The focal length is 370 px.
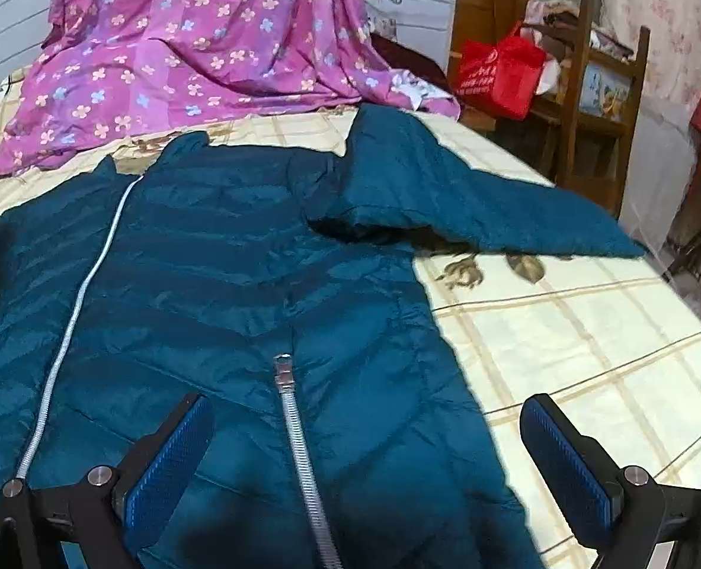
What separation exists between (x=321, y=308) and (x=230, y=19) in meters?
0.969

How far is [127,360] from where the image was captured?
0.203m

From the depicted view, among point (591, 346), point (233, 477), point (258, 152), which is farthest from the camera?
point (258, 152)

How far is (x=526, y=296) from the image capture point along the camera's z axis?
11.95 inches

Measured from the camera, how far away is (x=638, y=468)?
0.187 feet

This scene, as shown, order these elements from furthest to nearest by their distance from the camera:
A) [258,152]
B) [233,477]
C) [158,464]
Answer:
[258,152]
[233,477]
[158,464]

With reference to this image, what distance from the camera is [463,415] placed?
7.46 inches

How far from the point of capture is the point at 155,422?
0.172 metres

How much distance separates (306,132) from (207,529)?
24.69 inches

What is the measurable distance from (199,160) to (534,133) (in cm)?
104.0

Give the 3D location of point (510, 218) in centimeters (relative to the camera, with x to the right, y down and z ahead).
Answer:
(17.5, -7.3, 36.9)

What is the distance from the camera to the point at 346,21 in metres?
0.832

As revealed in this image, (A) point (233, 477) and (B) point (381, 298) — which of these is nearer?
(A) point (233, 477)

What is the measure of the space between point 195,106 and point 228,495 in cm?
96.4

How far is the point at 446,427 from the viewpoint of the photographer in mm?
183

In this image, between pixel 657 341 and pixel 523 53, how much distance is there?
1053mm

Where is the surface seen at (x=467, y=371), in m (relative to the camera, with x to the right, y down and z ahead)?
(0.080, 0.060, 0.238)

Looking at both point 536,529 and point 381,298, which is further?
point 381,298

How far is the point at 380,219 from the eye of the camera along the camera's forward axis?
29.7 centimetres

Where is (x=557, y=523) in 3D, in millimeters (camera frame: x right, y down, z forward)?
(117, 136, 150)

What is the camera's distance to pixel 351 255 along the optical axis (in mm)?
298

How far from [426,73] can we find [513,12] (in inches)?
17.93

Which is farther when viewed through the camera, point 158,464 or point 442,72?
point 442,72
